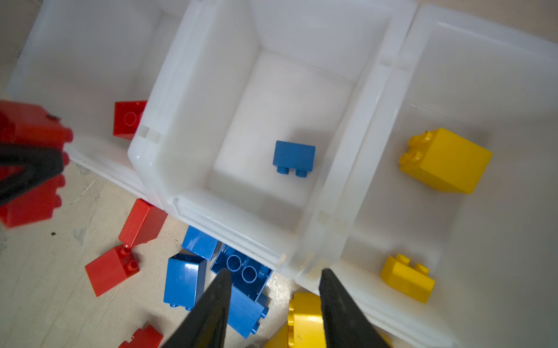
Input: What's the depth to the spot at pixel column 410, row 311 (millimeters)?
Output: Approx. 136 millimeters
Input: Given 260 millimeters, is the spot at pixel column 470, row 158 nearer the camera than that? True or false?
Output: True
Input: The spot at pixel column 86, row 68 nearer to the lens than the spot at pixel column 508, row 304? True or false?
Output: False
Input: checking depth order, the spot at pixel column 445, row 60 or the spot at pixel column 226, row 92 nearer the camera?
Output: The spot at pixel column 445, row 60
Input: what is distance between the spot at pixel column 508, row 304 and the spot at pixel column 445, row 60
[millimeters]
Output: Approx. 141 millimeters
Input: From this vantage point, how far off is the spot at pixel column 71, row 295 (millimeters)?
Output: Approx. 215 millimeters
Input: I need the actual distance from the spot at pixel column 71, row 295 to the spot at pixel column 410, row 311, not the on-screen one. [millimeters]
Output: Approx. 330 millimeters
